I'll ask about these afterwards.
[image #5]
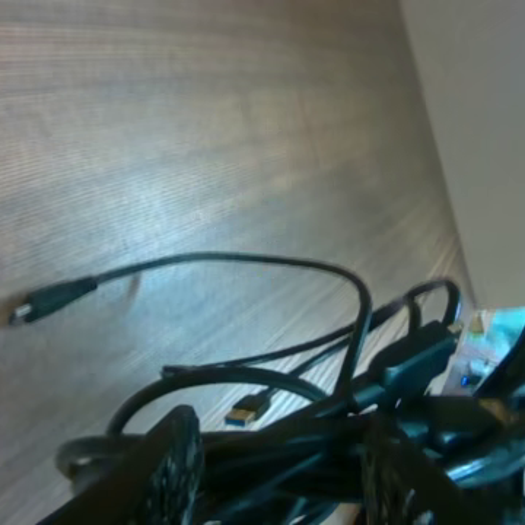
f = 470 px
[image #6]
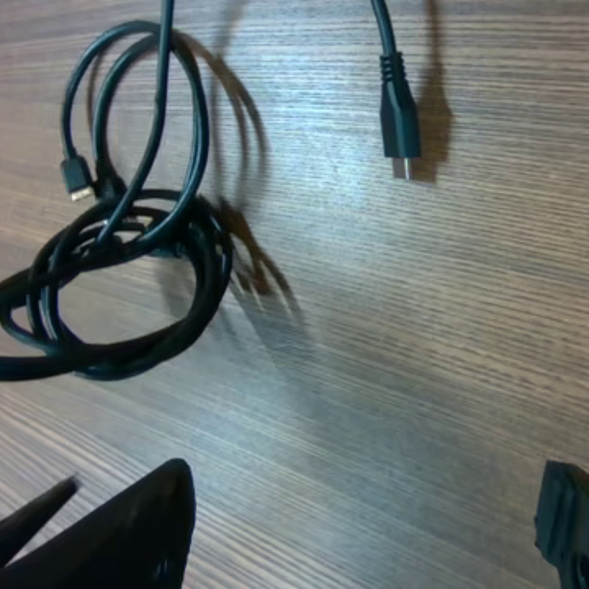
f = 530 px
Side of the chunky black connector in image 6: right.
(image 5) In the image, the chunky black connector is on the left.
